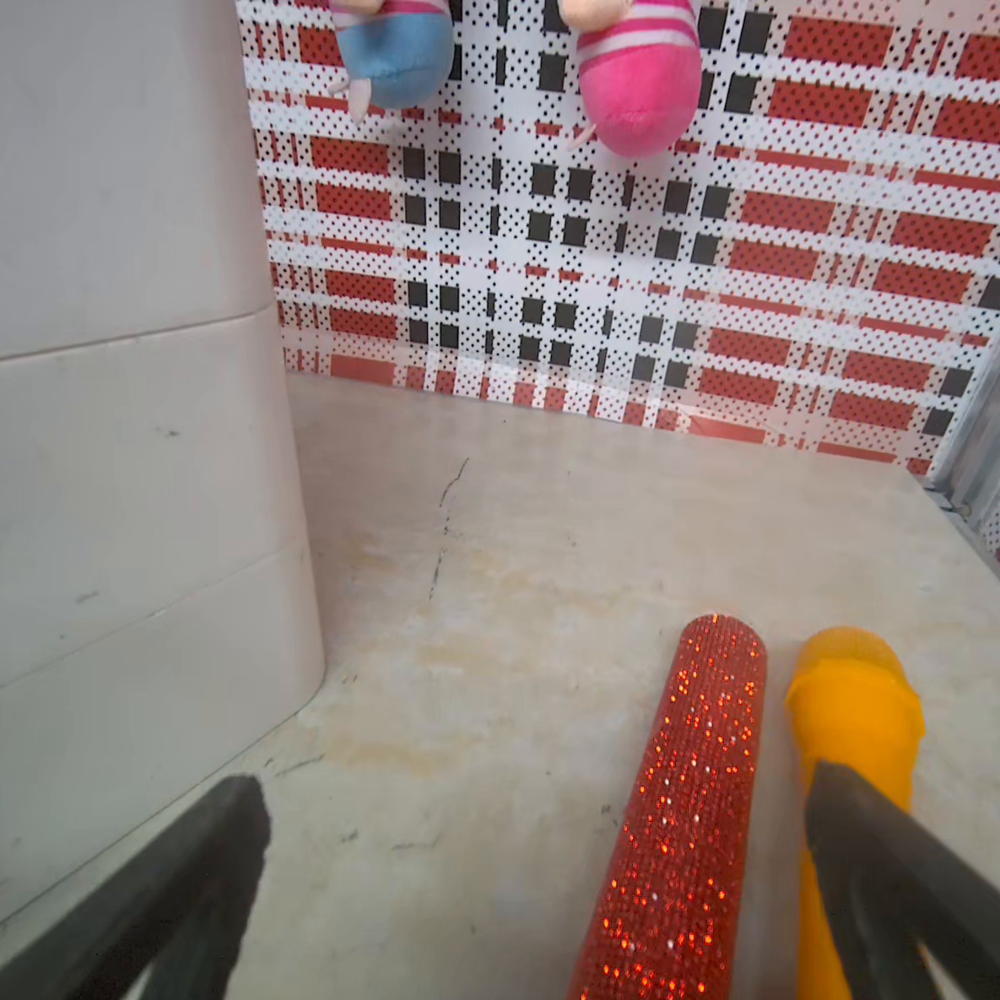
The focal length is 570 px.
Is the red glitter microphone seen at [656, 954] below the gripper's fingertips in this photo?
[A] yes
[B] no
[A]
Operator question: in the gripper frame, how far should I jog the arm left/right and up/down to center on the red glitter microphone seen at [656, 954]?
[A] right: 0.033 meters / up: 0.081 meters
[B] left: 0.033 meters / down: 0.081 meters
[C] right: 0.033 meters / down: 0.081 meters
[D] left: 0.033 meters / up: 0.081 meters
[C]
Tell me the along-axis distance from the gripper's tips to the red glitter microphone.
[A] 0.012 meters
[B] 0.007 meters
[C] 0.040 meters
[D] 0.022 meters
[D]
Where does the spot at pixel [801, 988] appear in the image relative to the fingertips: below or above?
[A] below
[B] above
[A]
